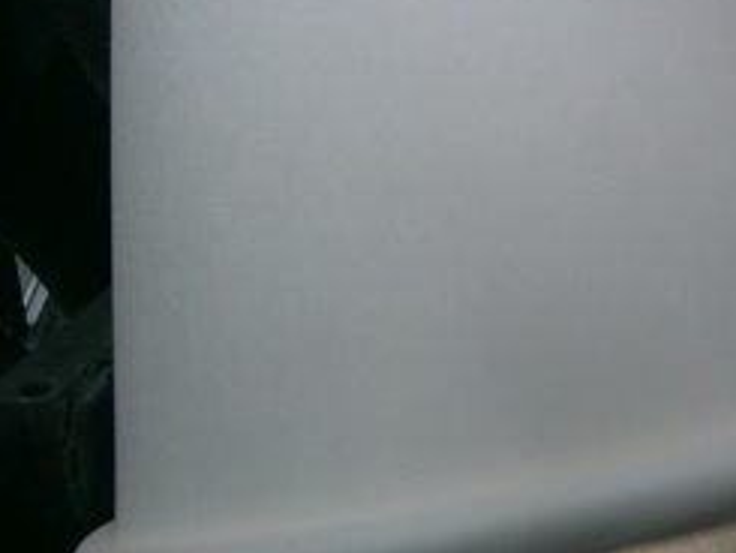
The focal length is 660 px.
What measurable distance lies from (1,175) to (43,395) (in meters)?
0.395

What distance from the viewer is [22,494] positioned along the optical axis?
66mm

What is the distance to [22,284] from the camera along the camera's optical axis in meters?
1.286

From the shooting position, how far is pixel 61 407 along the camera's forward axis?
66mm

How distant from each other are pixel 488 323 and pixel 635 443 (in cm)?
1.6

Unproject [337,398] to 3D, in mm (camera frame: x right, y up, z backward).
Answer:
(-2, -11, -60)

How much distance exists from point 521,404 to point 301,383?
2.0 cm

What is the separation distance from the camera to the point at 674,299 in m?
0.058

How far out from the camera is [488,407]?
5.8 cm

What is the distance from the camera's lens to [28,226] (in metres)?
0.445

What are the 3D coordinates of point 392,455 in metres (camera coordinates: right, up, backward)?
(0.002, -0.016, -0.058)

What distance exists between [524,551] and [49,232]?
0.453 m

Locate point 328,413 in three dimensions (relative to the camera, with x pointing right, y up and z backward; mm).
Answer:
(-3, -12, -60)

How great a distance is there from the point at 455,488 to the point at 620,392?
0.017 m

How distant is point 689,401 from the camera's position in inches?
2.19

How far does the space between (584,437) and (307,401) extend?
0.025m

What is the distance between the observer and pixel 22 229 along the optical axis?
0.448 meters

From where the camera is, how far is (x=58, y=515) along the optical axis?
0.068m
